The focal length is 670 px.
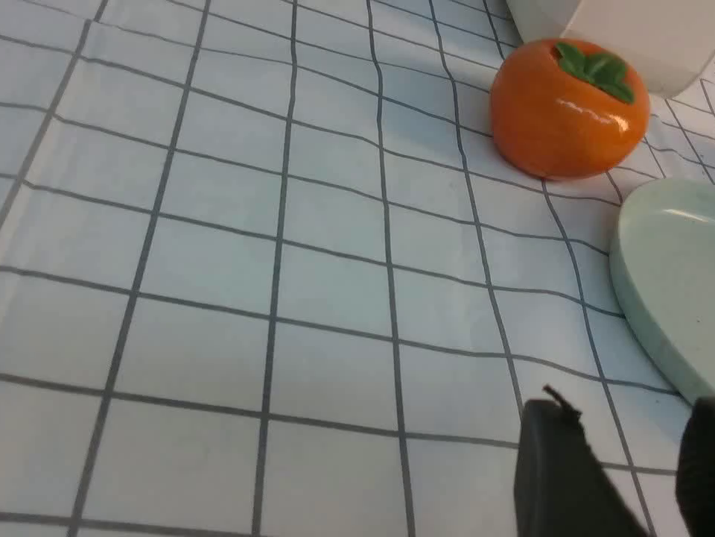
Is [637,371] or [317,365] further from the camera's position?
[637,371]

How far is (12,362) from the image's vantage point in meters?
0.197

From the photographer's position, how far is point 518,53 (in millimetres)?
350

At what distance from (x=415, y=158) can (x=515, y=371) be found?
0.125 metres

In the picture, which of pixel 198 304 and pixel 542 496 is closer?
pixel 542 496

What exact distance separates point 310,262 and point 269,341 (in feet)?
0.144

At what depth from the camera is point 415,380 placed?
244mm

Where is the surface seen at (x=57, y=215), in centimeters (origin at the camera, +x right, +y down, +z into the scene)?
(-10.5, -1.9, 23.8)

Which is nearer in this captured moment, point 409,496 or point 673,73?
point 409,496

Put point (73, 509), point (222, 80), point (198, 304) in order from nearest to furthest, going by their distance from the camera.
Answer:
point (73, 509) < point (198, 304) < point (222, 80)

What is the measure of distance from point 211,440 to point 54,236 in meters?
0.091

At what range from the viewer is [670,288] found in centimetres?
33.3

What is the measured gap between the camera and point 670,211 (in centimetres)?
38.0

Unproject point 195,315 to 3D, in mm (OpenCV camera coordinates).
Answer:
(-55, 16, 230)

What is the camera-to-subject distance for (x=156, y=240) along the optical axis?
0.806 ft

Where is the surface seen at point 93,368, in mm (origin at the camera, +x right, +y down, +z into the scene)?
(-79, 30, 204)

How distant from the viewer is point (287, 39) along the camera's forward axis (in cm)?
36.9

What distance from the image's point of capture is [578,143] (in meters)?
0.335

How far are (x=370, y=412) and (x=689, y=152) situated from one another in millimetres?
348

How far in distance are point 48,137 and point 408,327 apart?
0.512 feet

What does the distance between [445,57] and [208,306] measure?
0.261 m

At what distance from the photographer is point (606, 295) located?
32.0cm

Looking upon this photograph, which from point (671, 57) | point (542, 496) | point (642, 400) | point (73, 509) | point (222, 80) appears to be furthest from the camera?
point (671, 57)
